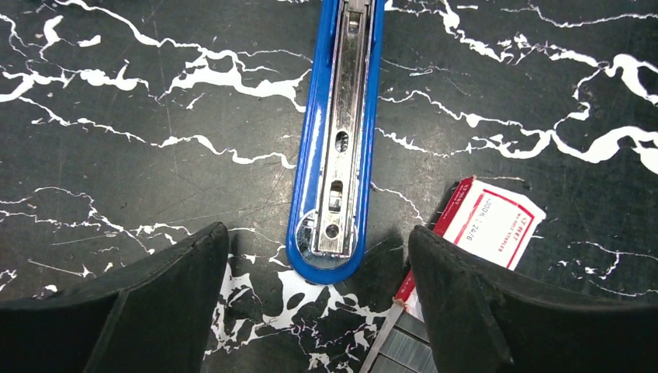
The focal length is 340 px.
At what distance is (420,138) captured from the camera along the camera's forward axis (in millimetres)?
170

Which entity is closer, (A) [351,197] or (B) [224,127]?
(A) [351,197]

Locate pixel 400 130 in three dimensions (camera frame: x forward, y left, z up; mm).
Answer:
(170, -39, 30)

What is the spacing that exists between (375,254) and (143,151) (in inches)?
4.86

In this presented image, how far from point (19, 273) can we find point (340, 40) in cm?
18.2

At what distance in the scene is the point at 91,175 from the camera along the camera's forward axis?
161 millimetres

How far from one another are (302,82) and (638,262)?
191 mm

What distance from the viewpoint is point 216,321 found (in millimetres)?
154

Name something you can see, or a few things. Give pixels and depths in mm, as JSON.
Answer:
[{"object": "grey tray", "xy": [403, 351], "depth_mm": 154}, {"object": "staples", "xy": [490, 223], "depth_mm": 141}]

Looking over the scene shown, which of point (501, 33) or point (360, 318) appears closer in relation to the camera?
point (360, 318)

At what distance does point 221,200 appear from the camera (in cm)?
16.2

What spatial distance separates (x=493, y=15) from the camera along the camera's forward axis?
0.591 feet

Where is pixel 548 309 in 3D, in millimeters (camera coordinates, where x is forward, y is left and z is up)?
(59, -40, -21)

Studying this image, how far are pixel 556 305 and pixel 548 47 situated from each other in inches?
6.82

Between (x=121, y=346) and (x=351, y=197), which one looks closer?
(x=121, y=346)

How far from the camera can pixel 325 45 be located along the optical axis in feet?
0.54

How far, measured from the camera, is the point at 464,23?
0.18 metres

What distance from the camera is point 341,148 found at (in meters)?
0.14
